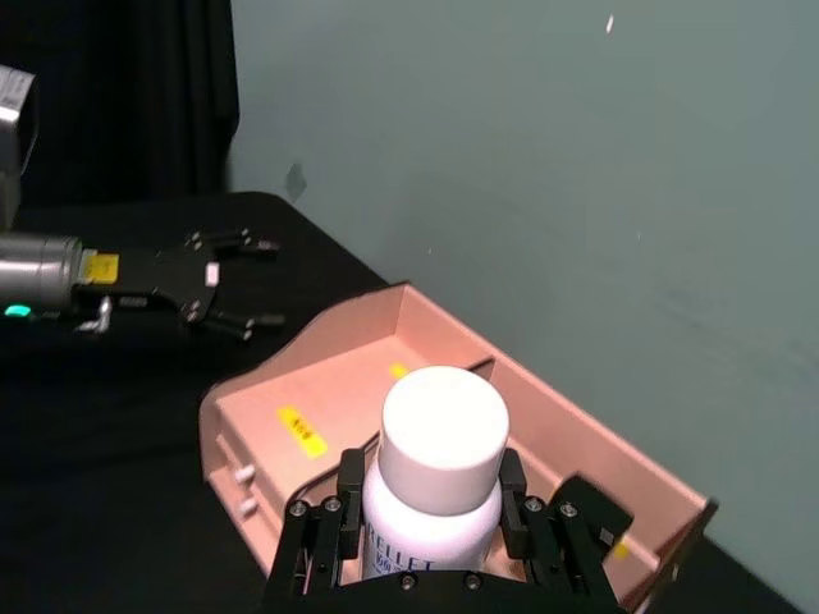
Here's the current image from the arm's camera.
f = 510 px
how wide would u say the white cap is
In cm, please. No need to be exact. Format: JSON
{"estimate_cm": 3}
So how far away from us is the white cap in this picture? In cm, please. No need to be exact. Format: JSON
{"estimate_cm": 13}
